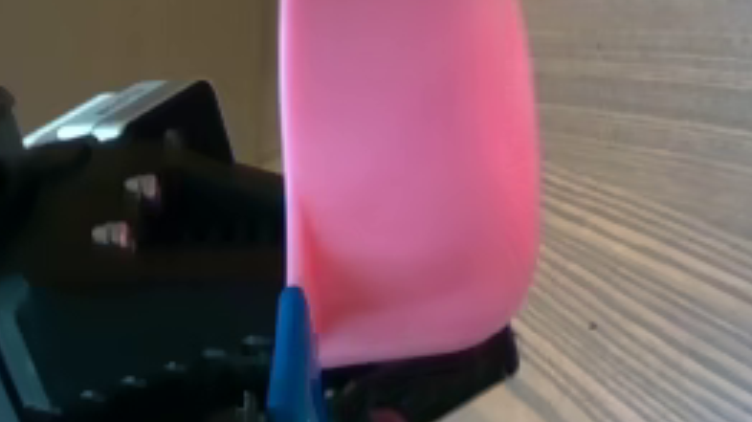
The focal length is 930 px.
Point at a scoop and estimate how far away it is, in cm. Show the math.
Pixel: (400, 33)
Edges: (282, 140), (534, 129)
Apparent size = sqrt((534 - 282)^2 + (140 - 129)^2) = 252 px
True size: about 3.5 cm
Distance from the camera = focal length * true size / apparent size = 930 * 3.5 / 252 = 12.9 cm
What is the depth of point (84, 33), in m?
0.845
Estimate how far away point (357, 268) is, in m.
0.120
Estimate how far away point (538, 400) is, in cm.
46.3
